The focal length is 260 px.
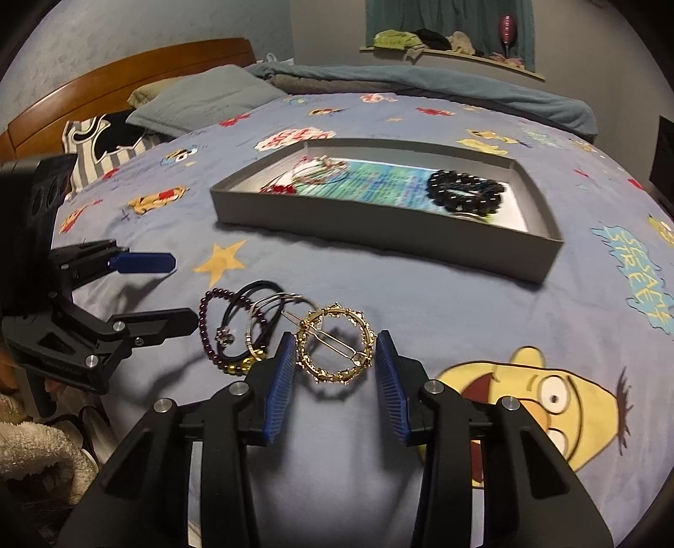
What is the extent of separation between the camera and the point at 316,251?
0.188 m

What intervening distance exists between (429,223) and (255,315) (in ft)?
0.406

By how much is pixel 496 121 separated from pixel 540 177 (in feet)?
1.669

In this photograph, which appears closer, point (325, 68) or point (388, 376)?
point (388, 376)

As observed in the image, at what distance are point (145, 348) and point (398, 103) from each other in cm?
94.7

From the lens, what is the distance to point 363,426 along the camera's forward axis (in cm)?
11.1

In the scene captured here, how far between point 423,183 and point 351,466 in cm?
27.2

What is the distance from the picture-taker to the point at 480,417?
0.063m

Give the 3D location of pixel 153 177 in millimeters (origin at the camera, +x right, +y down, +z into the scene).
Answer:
(-403, -221, 448)

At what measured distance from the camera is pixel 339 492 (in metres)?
0.090

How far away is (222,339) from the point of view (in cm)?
15.7

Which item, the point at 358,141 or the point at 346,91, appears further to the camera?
the point at 346,91

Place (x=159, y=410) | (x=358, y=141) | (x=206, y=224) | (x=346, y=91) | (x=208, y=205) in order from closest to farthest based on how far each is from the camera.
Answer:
(x=159, y=410) < (x=206, y=224) < (x=208, y=205) < (x=358, y=141) < (x=346, y=91)

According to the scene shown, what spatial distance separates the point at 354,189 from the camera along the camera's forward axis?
10.32 inches

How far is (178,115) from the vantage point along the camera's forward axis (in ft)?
2.231

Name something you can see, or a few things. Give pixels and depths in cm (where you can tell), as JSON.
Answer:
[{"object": "bed", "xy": [464, 304], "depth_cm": 13.9}, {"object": "gold ring clip", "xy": [335, 344]}]

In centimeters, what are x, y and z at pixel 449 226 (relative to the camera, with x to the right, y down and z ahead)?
(7.1, -3.0, 14.5)

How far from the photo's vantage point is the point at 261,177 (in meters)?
0.289
